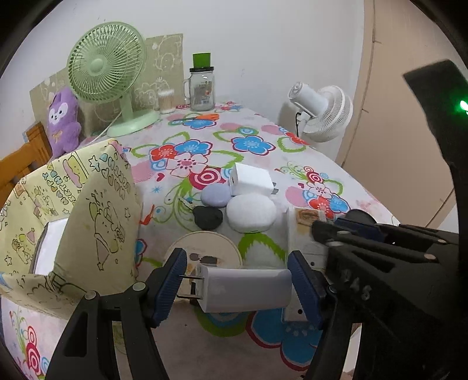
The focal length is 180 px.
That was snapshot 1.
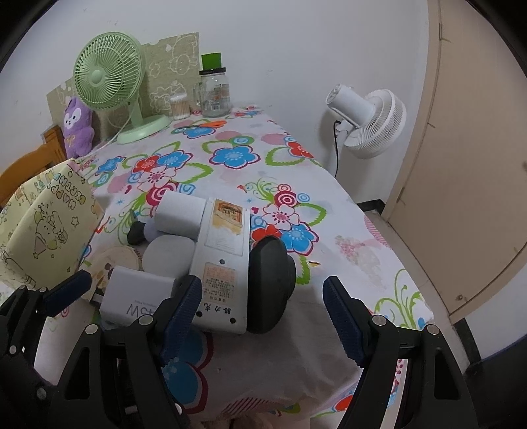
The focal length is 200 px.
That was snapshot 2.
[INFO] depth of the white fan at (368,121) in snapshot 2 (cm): 53.5
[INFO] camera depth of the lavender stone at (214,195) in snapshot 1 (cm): 21.1
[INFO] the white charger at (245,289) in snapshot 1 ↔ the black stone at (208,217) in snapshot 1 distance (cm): 10.9
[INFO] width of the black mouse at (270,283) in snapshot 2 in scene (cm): 3.4
